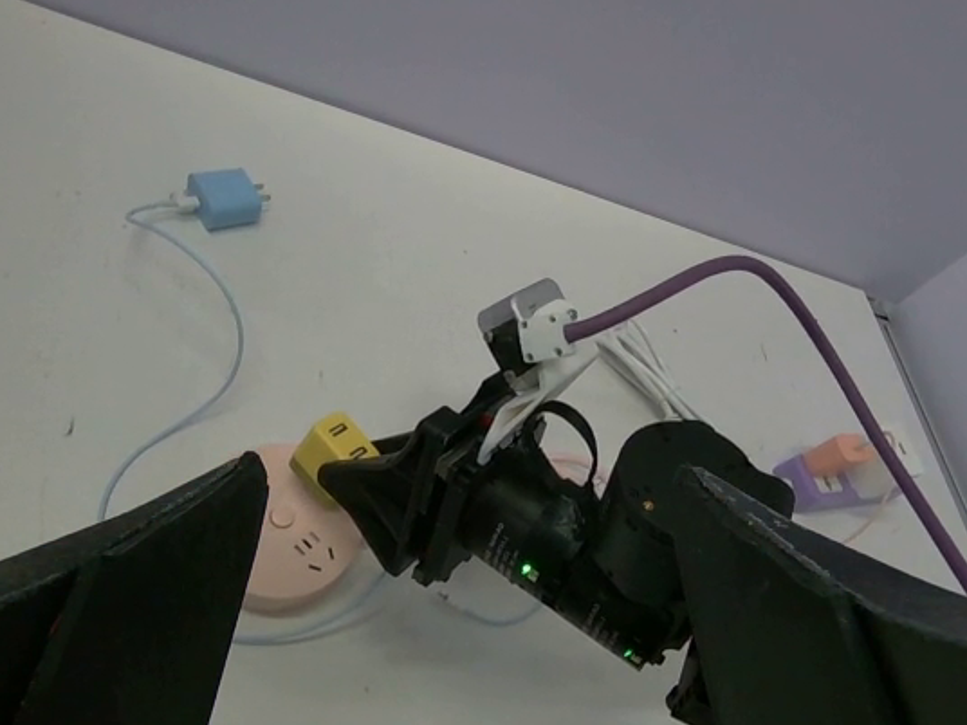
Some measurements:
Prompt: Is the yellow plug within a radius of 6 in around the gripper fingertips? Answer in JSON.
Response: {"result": false}

